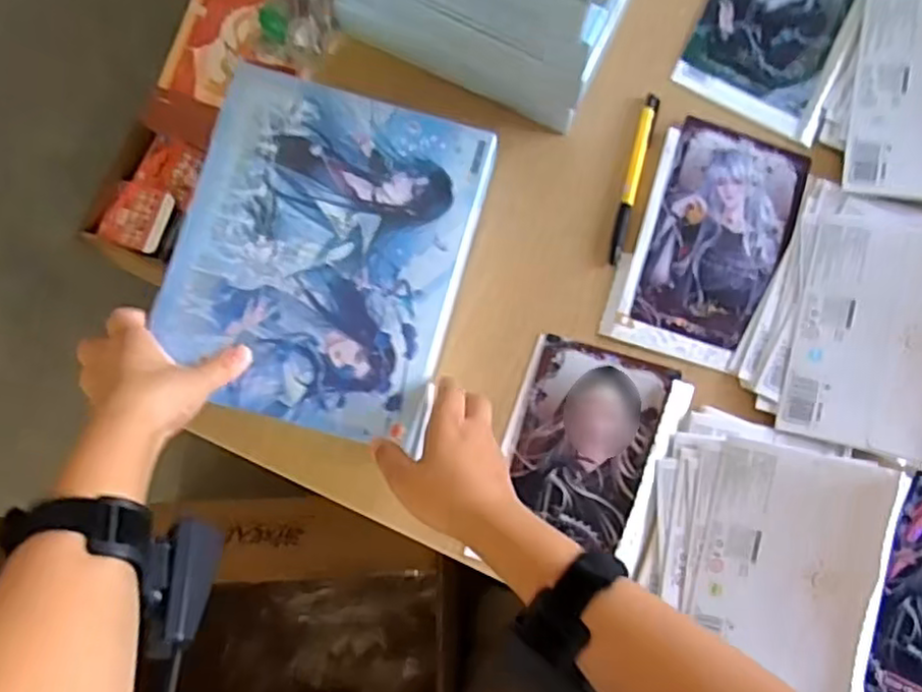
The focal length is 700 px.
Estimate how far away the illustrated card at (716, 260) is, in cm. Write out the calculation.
Opposite edges: (746, 135), (668, 356)
True span across the line of sight ≈ 18.4 cm
Span in the image = sqrt((746 - 668)^2 + (356 - 135)^2) = 234 px
Depth = focal length * true span / span in the image = 700 * 18.4 / 234 = 55.0 cm
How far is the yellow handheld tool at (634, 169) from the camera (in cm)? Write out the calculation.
Opposite edges: (653, 94), (610, 264)
True span across the line of sight ≈ 13.7 cm
Span in the image = sqrt((653 - 610)^2 + (264 - 94)^2) = 175 px
Depth = focal length * true span / span in the image = 700 * 13.7 / 175 = 54.8 cm
